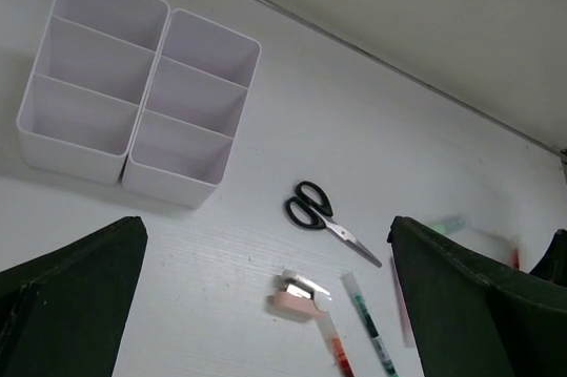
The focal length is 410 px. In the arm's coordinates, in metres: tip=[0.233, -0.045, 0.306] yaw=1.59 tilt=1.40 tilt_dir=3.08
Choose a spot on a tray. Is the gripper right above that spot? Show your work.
Tray: at (73, 146)
Going straight down, the gripper lands at: (141, 332)
Gap right in the image ≈ -0.092 m
Gap up in the image ≈ 0.144 m
Image right, in the arm's axes = (cos(yaw), sin(yaw)) = (cos(1.59), sin(1.59)) = (-0.019, 1.000)
Image up, in the arm's axes = (-sin(yaw), cos(yaw)) = (-1.000, -0.019)
Move = gap right · image right + gap up · image up = -0.092 · (-0.019, 1.000) + 0.144 · (-1.000, -0.019) = (-0.142, -0.095) m
New position = tip + move = (0.233, -0.045) + (-0.142, -0.095) = (0.091, -0.140) m
Distance to move = √((-0.142)² + (-0.095)²) = 0.171 m
Lined up (within 0.02 m)? 0.171 ≥ 0.02, so no
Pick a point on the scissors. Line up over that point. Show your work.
Scissors: at (323, 220)
Going straight down, the gripper lands at: (141, 332)
Gap right in the image ≈ 0.207 m
Gap up in the image ≈ 0.150 m
Image right, in the arm's axes = (cos(yaw), sin(yaw)) = (cos(1.59), sin(1.59)) = (-0.019, 1.000)
Image up, in the arm's axes = (-sin(yaw), cos(yaw)) = (-1.000, -0.019)
Move = gap right · image right + gap up · image up = 0.207 · (-0.019, 1.000) + 0.150 · (-1.000, -0.019) = (-0.154, 0.204) m
New position = tip + move = (0.233, -0.045) + (-0.154, 0.204) = (0.079, 0.159) m
Distance to move = √((-0.154)² + 0.204²) = 0.256 m
Lined up already (within 0.02 m)? 0.256 ≥ 0.02, so no
